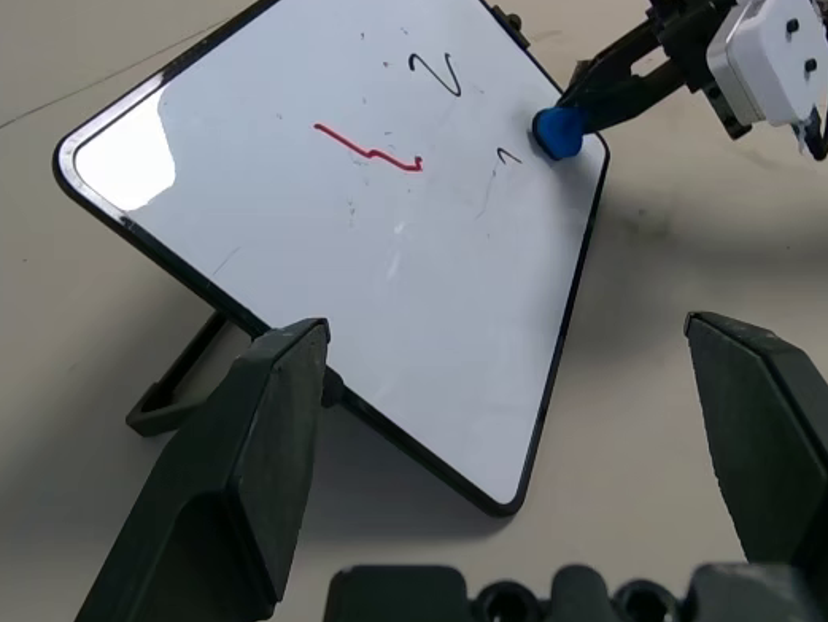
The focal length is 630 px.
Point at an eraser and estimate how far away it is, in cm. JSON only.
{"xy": [558, 126], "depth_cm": 37.7}
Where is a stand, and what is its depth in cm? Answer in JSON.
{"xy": [156, 417], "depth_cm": 26.7}
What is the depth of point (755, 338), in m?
0.102
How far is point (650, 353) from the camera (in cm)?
31.8
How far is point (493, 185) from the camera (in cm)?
33.7
